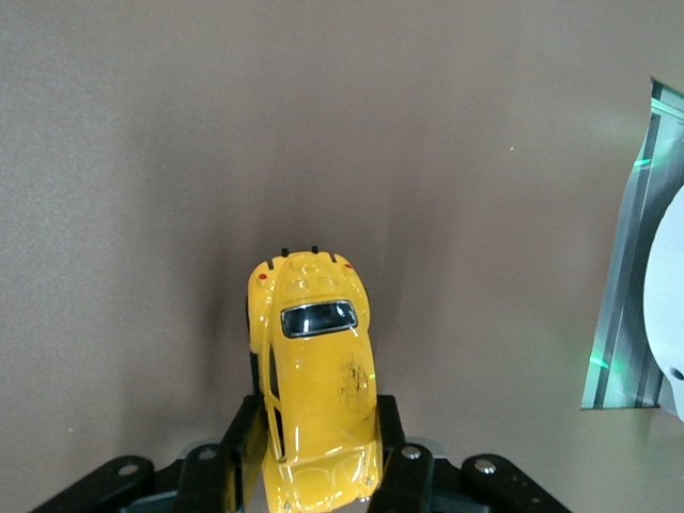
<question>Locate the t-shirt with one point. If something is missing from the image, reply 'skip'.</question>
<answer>skip</answer>
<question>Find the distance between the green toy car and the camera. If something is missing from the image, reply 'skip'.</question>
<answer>skip</answer>
